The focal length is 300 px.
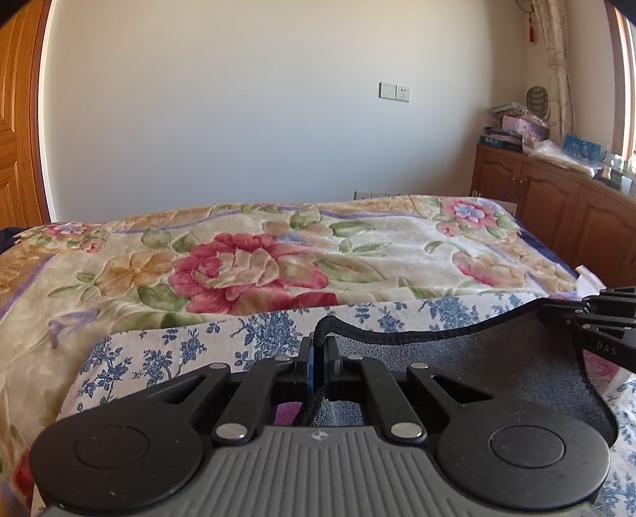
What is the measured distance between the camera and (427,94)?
1.279m

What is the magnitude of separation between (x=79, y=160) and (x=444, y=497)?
1761 mm

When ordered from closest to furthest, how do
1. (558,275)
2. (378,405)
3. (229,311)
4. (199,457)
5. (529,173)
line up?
(199,457), (378,405), (229,311), (558,275), (529,173)

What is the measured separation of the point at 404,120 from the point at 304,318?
54.65 inches

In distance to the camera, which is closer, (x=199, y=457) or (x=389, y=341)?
(x=199, y=457)

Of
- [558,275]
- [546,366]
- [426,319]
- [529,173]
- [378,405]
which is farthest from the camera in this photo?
[529,173]

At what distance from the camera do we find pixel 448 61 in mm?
1191

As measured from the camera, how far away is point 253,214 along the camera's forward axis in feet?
2.144

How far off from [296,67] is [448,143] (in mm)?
913

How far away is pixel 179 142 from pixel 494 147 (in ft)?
5.395

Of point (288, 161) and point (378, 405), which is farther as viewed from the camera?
point (288, 161)

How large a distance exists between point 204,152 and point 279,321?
121.8 cm

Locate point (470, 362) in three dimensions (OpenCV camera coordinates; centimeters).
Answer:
(11.2, 6.5, 19.5)

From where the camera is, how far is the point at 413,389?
0.085m

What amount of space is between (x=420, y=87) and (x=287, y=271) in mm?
1376

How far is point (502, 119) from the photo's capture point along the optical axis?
1.277 metres

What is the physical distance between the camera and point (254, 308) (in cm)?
38.4

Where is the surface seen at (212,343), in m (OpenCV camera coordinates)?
(-0.116, 0.072, 0.294)

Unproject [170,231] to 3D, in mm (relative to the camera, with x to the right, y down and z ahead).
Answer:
(-326, -96, 577)

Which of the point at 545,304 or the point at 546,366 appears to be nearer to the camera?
the point at 546,366

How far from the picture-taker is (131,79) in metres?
0.954

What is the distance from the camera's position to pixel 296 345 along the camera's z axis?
30.4 cm

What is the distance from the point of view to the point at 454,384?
0.081 m
